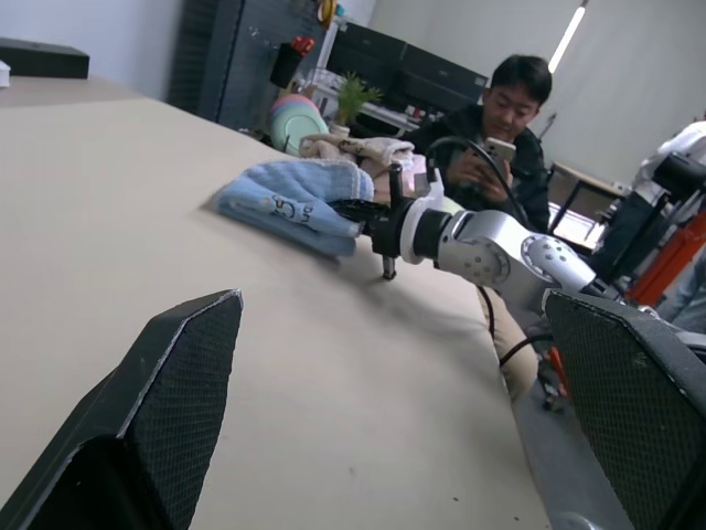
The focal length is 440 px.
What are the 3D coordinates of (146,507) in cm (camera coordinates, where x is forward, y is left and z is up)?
(6.1, 3.0, -3.5)

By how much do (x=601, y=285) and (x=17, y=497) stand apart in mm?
415

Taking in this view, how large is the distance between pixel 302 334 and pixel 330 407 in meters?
0.07

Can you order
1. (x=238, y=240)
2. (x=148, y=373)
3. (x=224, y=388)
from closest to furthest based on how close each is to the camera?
(x=148, y=373), (x=224, y=388), (x=238, y=240)

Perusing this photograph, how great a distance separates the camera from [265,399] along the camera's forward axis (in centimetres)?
24.9

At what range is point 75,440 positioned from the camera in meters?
0.06

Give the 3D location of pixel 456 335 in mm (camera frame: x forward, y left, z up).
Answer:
(410, -99, -65)

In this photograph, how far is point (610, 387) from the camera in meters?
0.08

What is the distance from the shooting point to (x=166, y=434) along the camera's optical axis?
2.56 inches

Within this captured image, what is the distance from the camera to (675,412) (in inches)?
2.46

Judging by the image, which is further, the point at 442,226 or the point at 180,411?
the point at 442,226

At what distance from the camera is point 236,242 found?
413 mm

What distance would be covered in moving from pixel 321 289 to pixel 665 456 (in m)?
0.34

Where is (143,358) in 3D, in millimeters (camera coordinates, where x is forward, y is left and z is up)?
(67, 32, -14)

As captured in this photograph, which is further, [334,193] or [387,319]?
[334,193]

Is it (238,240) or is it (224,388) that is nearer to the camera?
(224,388)

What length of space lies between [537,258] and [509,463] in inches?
6.75

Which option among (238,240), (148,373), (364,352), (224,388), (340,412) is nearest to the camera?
(148,373)

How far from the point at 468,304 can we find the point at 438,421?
0.22 meters

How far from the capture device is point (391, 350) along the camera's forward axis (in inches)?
13.64

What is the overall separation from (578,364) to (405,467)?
0.604 ft

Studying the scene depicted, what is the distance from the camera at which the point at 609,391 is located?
0.08m

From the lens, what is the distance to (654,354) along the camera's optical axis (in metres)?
0.07
